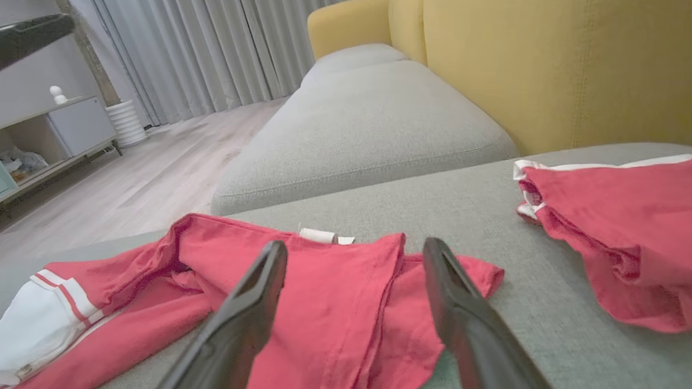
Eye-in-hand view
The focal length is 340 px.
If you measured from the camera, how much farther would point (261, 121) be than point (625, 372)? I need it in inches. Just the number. 102.6
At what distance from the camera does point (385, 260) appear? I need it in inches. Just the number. 8.3
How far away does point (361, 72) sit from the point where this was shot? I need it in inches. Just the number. 51.3
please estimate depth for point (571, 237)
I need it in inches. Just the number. 7.5
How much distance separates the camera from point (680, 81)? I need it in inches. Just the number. 17.5
